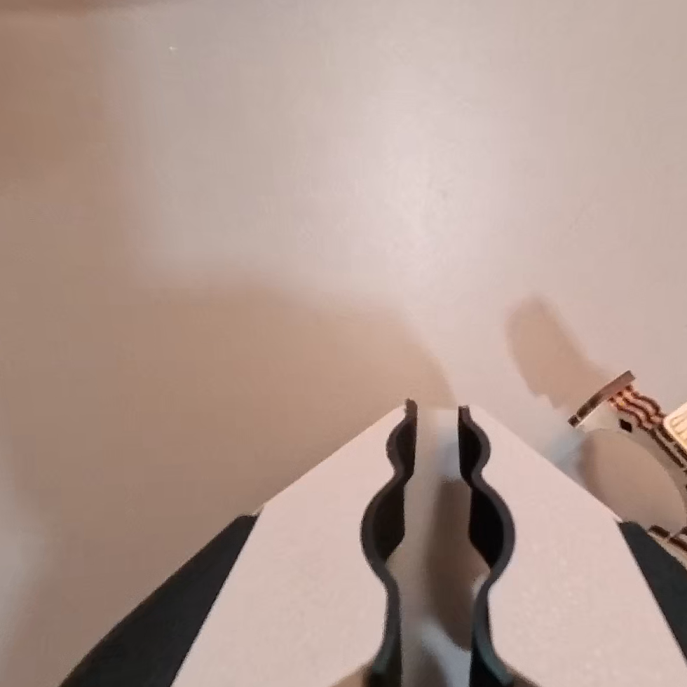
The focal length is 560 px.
[request] how far apart the spot at pixel (x=5, y=277) and the spot at pixel (x=353, y=290)
A. 1.7 in
B. 3.6 in
C. 7.7 in
D. 16.3 in
[reply] B. 3.6 in
[request] how far apart the spot at pixel (x=282, y=453) and the spot at pixel (x=55, y=233)
A. 3.5 in
B. 1.9 in
C. 11.9 in
D. 6.4 in
[reply] A. 3.5 in
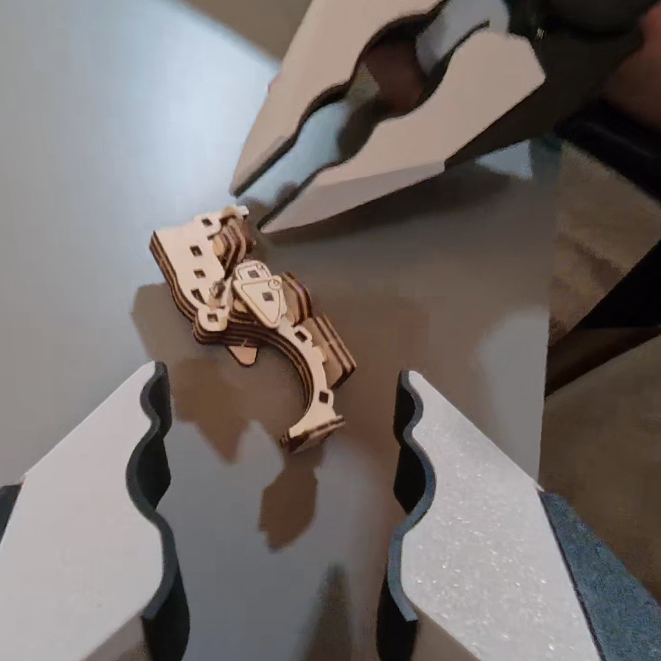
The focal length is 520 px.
[request] how far apart the wooden model located at (x=249, y=312) and the spot at pixel (x=44, y=374)
A. 3.8 in
B. 2.5 in
[reply] B. 2.5 in
[request] how far apart the spot at pixel (x=601, y=116) and the spot at pixel (x=641, y=411)
A. 6.7 in
B. 3.4 in
[reply] A. 6.7 in
